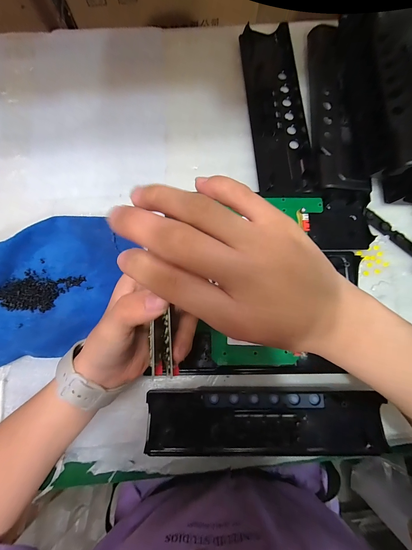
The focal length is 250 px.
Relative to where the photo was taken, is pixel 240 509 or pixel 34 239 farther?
pixel 34 239

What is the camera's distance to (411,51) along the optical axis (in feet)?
0.942

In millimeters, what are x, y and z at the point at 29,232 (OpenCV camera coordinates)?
(-202, -48, 286)

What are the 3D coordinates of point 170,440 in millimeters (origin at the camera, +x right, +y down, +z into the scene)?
(-37, 172, 261)

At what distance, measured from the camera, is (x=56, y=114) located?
0.331 metres

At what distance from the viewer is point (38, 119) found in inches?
12.93

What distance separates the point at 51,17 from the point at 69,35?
2.490ft

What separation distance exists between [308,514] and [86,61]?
590 mm

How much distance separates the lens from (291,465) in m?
0.332

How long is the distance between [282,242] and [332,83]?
13.29 inches

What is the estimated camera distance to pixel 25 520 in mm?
545

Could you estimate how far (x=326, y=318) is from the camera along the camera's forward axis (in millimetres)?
145

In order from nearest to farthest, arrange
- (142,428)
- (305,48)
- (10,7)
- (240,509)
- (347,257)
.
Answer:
(240,509) → (142,428) → (347,257) → (305,48) → (10,7)

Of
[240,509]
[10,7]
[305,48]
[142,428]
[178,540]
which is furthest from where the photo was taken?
[10,7]

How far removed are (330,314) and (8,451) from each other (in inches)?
10.60

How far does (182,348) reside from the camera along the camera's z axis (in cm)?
18.6

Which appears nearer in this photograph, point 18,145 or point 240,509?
point 240,509

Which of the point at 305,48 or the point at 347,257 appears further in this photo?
the point at 305,48

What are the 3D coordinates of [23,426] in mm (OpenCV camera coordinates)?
(-152, 127, 209)

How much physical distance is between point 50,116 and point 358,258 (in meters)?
0.430

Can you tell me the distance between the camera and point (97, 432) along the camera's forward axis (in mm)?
266

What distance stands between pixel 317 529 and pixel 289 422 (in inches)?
3.20

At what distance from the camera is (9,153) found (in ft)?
1.062
